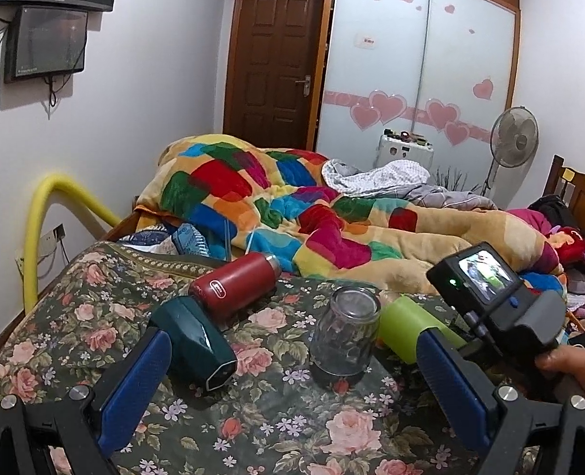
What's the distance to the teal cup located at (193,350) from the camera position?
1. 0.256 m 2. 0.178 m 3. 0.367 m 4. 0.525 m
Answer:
1. 0.256 m
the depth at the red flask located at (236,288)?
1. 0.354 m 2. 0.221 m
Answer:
1. 0.354 m
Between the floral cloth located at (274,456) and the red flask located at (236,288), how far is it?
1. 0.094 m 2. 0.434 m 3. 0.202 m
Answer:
3. 0.202 m
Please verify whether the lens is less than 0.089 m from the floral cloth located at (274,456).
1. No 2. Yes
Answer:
1. No
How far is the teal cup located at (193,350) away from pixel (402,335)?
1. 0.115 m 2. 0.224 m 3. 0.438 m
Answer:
2. 0.224 m
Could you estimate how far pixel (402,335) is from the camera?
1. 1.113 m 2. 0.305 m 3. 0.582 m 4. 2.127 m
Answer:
2. 0.305 m
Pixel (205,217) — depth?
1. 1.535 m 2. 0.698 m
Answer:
2. 0.698 m
